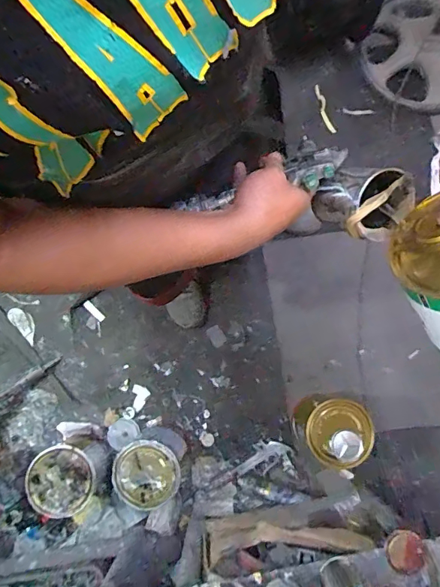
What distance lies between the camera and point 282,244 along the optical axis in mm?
1336

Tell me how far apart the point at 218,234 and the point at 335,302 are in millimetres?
961

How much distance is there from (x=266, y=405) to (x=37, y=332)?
0.707 meters

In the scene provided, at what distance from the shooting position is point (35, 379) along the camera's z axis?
125.2cm

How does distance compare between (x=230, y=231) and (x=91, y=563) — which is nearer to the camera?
(x=230, y=231)

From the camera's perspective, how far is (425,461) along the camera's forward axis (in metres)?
1.236

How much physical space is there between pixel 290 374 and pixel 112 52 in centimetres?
113.7

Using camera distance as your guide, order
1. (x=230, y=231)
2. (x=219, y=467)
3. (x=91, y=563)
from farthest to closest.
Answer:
(x=219, y=467), (x=91, y=563), (x=230, y=231)

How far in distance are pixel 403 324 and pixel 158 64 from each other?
4.079 feet

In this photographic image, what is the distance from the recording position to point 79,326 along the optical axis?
128.7cm

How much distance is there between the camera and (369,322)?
1.314 meters

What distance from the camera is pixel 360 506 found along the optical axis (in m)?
1.063

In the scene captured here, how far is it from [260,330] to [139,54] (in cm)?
109.9

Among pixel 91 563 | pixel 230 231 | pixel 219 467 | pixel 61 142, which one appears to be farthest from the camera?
pixel 219 467

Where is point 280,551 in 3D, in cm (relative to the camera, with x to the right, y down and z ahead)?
(12.7, 54.3, 91.8)

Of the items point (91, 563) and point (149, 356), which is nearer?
point (91, 563)

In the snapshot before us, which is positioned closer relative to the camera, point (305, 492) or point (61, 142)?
point (61, 142)

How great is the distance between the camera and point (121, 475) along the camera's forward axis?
1.044 m

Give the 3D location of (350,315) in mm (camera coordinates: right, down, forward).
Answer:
(395, 67, 1319)

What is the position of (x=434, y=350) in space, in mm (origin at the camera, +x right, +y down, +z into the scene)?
(635, 168, 1291)

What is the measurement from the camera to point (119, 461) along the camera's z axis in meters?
1.053

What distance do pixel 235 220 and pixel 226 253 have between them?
0.035m

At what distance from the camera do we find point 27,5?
189 mm
